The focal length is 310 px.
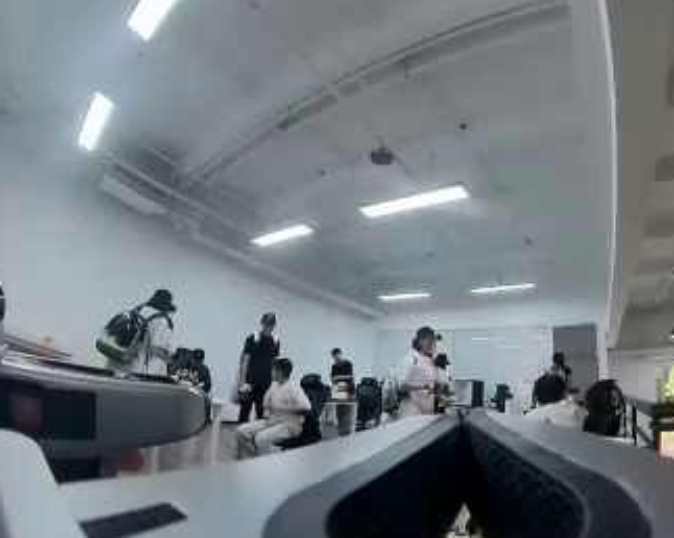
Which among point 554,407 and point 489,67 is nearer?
point 554,407

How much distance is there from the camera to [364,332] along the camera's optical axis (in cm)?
747.5

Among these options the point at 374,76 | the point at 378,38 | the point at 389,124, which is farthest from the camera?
the point at 389,124

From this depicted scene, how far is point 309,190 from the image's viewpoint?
4.96 m

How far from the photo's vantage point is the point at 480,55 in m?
2.16

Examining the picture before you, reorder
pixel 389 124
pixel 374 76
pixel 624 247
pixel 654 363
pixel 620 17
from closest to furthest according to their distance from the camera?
pixel 620 17, pixel 624 247, pixel 374 76, pixel 389 124, pixel 654 363

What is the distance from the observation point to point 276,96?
3.05 m

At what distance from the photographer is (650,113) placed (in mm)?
735

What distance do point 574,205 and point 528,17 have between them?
3.03 meters

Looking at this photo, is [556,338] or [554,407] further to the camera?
[556,338]

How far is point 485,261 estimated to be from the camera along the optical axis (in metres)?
5.89

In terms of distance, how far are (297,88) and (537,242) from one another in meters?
4.55

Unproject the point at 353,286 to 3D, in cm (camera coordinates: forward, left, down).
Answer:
(712.1, -35.6, 39.2)

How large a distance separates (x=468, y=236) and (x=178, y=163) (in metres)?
4.72

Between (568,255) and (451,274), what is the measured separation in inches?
101.81

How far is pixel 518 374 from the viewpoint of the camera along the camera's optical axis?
5135 millimetres

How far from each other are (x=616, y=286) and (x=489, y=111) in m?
2.31

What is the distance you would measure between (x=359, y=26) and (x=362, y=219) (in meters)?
3.54

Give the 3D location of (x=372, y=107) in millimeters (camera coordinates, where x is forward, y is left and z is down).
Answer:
(3096, -284, -1671)

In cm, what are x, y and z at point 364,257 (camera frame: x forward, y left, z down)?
(704.3, -58.1, -25.1)

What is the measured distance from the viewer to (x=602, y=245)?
4.24 metres

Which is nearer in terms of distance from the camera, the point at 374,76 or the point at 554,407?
the point at 554,407

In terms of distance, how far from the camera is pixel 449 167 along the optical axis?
3.67 meters
